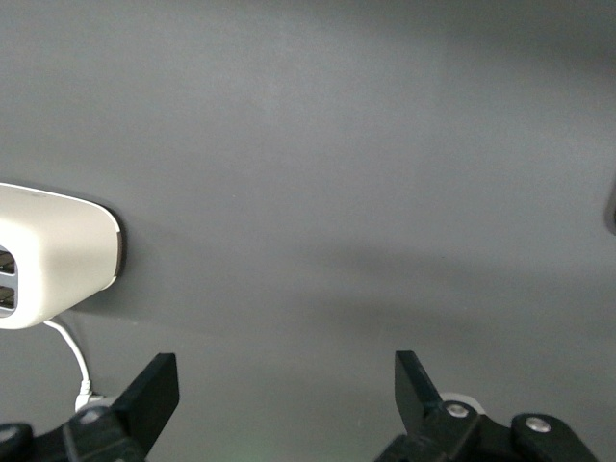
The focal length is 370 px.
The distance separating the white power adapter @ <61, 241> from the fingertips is 15.3 inches.
